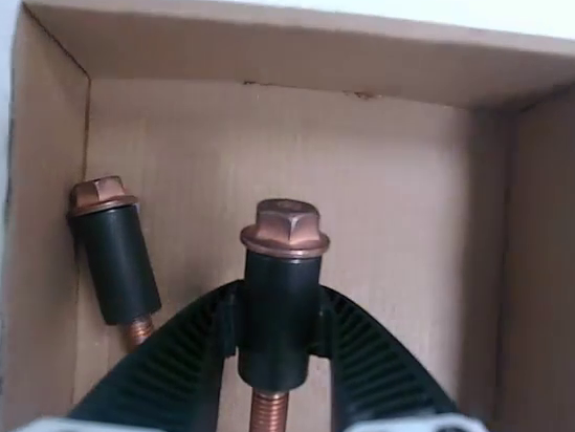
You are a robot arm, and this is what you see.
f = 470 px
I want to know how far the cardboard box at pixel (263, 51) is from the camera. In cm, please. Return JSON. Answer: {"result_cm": 13.0}
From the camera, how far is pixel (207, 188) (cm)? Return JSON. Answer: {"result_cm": 16.0}
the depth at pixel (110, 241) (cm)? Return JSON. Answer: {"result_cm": 13.9}
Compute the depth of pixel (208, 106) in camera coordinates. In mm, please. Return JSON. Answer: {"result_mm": 159}
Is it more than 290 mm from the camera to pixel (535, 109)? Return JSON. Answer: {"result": false}
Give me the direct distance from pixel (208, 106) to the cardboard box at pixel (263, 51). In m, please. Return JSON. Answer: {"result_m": 0.036}
